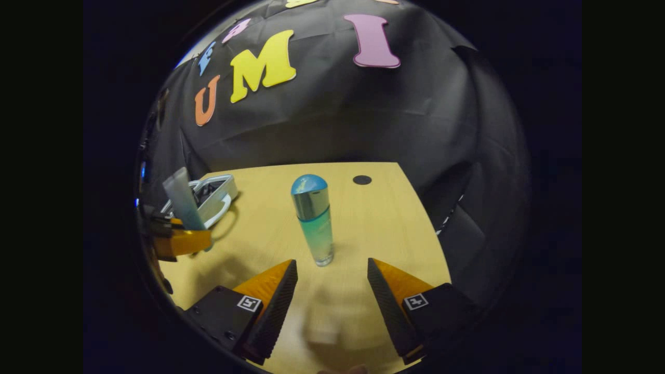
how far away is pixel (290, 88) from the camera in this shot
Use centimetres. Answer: 44.8 centimetres.
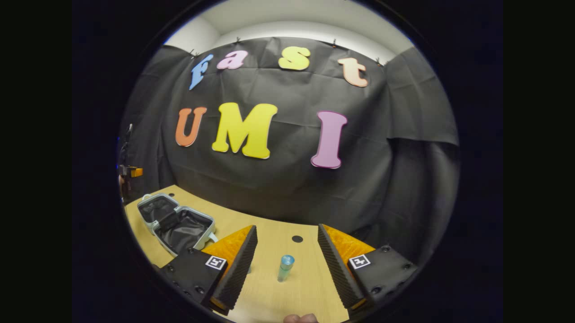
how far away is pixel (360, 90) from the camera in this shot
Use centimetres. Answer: 67.1 centimetres.
